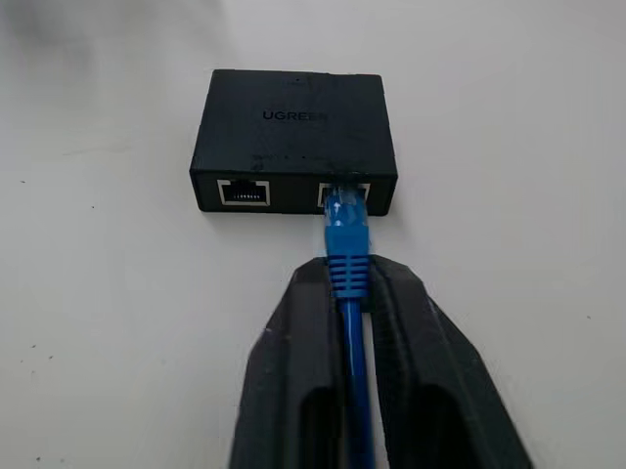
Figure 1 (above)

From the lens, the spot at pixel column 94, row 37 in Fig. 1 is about 16.1 centimetres away.
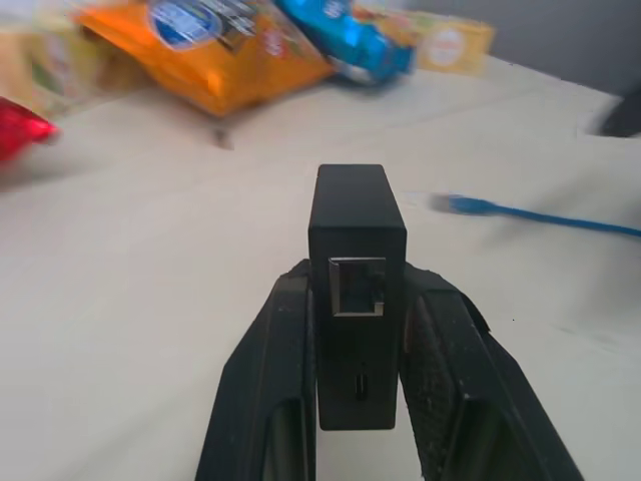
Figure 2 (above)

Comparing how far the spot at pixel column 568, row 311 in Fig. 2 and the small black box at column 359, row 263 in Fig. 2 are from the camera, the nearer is the small black box at column 359, row 263 in Fig. 2.
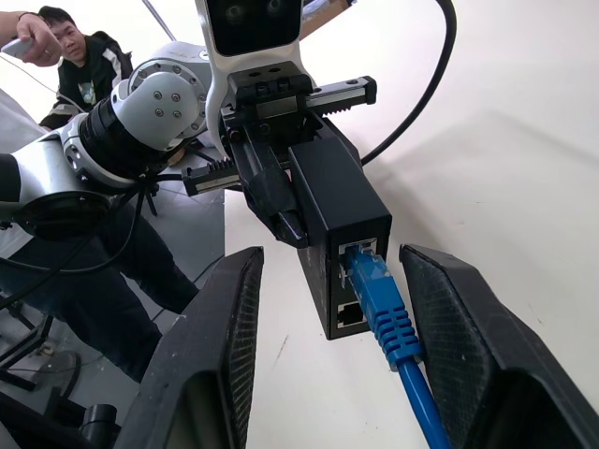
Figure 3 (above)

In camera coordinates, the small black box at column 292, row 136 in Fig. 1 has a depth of 10.8 centimetres.
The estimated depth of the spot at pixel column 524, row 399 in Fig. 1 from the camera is 8.9 centimetres.
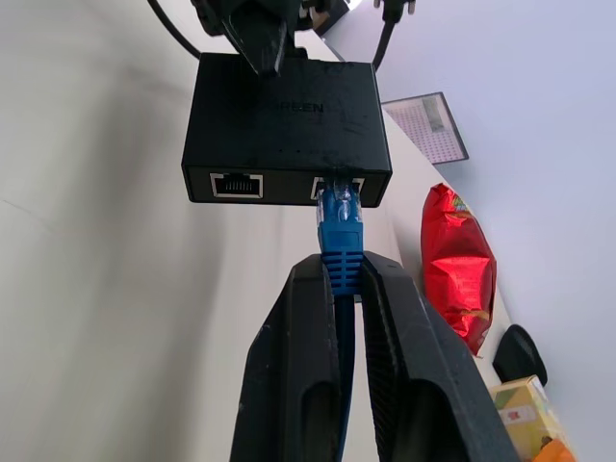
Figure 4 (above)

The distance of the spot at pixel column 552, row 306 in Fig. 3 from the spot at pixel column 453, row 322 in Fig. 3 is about 12.7 centimetres.
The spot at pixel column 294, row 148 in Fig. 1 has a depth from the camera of 10.6 centimetres.
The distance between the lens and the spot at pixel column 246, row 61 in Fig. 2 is 31.8 centimetres.
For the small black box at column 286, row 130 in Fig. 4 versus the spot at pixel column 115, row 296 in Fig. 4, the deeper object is the spot at pixel column 115, row 296 in Fig. 4.
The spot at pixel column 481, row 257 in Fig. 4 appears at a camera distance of 35.9 centimetres.
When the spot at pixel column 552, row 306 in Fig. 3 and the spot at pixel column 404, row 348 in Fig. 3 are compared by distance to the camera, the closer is the spot at pixel column 404, row 348 in Fig. 3.
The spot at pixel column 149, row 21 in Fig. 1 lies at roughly 16.8 centimetres from the camera.
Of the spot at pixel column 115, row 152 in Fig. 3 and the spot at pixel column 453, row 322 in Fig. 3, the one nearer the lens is the spot at pixel column 453, row 322 in Fig. 3.
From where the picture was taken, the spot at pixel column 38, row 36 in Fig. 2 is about 27.6 centimetres away.
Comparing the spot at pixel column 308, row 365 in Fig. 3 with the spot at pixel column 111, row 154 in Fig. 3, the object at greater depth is the spot at pixel column 111, row 154 in Fig. 3.
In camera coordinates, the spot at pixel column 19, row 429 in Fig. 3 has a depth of 36.7 centimetres.
